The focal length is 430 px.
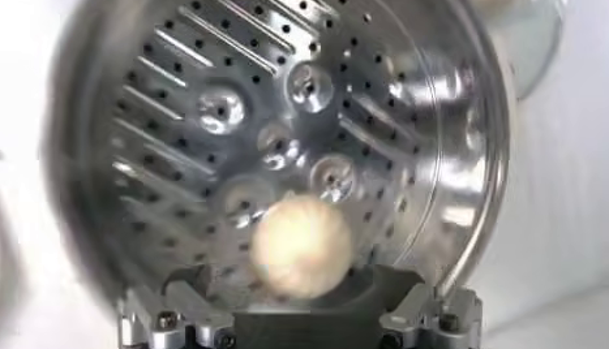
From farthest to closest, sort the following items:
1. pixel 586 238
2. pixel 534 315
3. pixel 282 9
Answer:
pixel 586 238 → pixel 534 315 → pixel 282 9

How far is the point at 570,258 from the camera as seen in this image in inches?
24.46

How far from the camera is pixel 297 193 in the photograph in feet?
1.131

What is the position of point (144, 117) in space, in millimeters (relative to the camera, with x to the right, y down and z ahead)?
(-118, -42, 305)

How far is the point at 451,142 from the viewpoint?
356 millimetres

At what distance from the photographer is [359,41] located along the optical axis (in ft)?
1.168

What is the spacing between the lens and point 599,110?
62.1cm

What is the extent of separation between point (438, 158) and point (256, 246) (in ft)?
0.553

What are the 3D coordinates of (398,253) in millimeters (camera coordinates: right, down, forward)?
(79, 67, 370)

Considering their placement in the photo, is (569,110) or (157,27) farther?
(569,110)

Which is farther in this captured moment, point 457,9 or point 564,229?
point 564,229

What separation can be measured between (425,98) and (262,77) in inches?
5.43

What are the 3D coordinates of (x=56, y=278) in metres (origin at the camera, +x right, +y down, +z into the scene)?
(-0.258, 0.108, 0.425)

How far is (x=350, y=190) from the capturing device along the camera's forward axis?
0.358 metres

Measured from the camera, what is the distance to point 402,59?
0.361 metres

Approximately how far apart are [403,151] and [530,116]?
312mm

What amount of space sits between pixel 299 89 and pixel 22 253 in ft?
1.071

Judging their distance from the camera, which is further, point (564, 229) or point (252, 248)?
point (564, 229)

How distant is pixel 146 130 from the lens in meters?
0.306

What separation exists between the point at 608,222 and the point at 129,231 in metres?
0.654

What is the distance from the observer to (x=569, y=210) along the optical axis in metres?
0.616

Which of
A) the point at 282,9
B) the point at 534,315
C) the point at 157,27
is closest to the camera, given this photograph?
the point at 157,27
